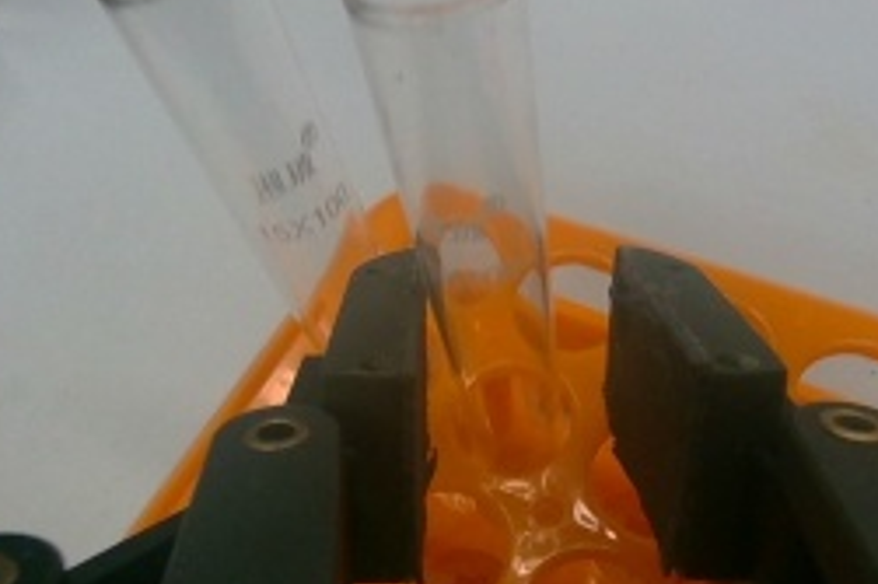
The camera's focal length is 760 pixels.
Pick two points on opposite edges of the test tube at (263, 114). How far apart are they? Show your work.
Real size ≈ 1.4 cm
Edge pixels: (198, 155), (308, 87)
Size in the image = √((308 - 198)² + (155 - 87)²) = 129 px
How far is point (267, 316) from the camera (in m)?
0.191
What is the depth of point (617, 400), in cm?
9.6
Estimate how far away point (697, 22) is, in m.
0.234
